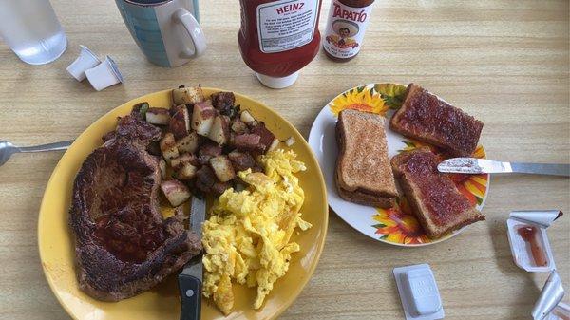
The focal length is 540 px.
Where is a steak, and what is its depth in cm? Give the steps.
Position in the image: (124, 217)
Opposite edges: (121, 119), (128, 295)
Apparent size = √((128 − 121)² + (295 − 119)²) = 176 px
Physical size ≈ 16.0 cm
Depth = focal length × physical size ÷ apparent size = 540 × 16.0 ÷ 176 = 49.1 cm
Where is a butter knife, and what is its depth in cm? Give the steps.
Position in the image: (500, 167)
Opposite edges: (438, 164), (569, 170)
Apparent size = √((569 − 438)² + (170 − 164)²) = 131 px
Physical size ≈ 14.0 cm
Depth = focal length × physical size ÷ apparent size = 540 × 14.0 ÷ 131 = 57.7 cm
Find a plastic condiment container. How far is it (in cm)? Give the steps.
Position in the image: (541, 238)
Opposite edges: (530, 211), (532, 272)
Apparent size = √((532 − 530)² + (272 − 211)²) = 61 px
Physical size ≈ 6.2 cm
Depth = focal length × physical size ÷ apparent size = 540 × 6.2 ÷ 61 = 54.9 cm
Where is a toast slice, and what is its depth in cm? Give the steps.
Position in the image: (364, 160)
Opposite edges: (354, 110), (372, 205)
Apparent size = √((372 − 354)² + (205 − 110)²) = 97 px
Physical size ≈ 10.1 cm
Depth = focal length × physical size ÷ apparent size = 540 × 10.1 ÷ 97 = 56.2 cm
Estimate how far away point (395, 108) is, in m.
0.613
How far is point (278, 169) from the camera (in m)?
0.524
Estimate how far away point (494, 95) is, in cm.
66.4
